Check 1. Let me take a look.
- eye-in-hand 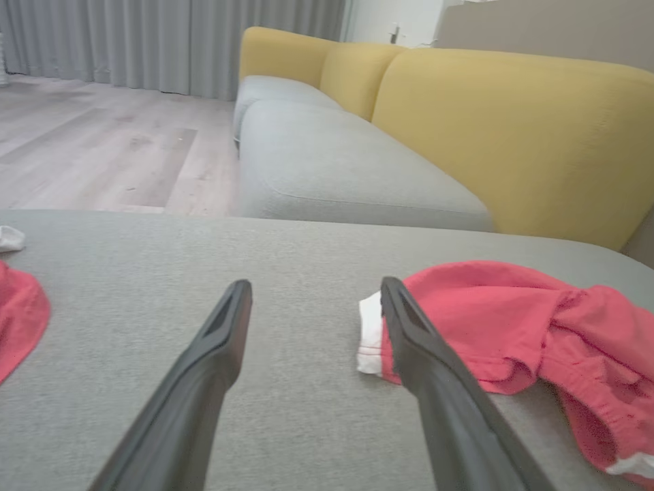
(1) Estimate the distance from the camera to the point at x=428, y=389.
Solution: 72 millimeters.
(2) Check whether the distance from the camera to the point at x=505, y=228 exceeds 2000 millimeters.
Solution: No.
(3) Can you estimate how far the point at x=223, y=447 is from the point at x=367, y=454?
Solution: 83 millimeters.
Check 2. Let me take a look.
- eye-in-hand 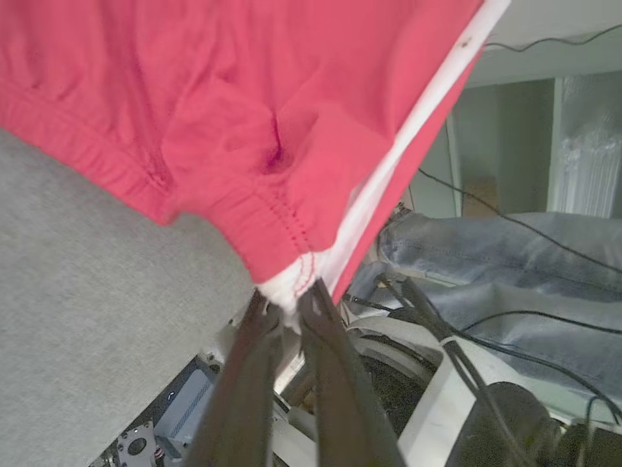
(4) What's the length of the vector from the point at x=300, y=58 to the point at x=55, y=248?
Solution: 147 millimeters.
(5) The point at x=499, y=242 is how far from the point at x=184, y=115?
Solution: 738 millimeters.
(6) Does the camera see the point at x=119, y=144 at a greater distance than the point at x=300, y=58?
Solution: No.
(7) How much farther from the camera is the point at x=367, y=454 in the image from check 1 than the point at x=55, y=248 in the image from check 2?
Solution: 47 millimeters.
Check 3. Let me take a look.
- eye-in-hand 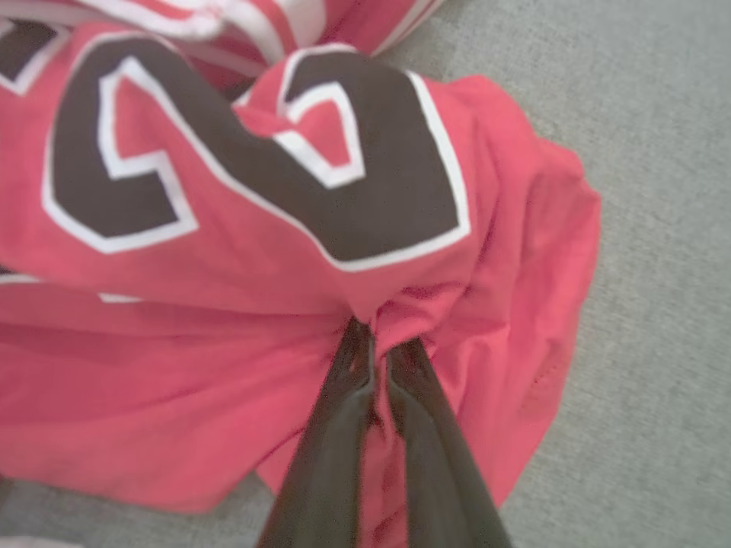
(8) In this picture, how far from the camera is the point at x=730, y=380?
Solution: 111 millimeters.
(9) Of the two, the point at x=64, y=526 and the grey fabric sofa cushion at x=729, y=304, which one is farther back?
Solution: The grey fabric sofa cushion at x=729, y=304.
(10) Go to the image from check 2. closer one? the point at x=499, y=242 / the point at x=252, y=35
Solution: The point at x=252, y=35.
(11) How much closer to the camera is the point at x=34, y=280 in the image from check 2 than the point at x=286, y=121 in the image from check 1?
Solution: 966 millimeters.
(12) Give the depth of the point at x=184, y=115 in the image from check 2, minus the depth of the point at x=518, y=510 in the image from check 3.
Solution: 33 millimeters.
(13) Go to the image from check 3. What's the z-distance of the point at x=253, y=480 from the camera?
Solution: 96 millimeters.
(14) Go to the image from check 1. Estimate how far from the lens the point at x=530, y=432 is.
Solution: 223 millimeters.
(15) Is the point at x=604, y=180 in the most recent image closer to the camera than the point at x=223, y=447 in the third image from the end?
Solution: Yes.
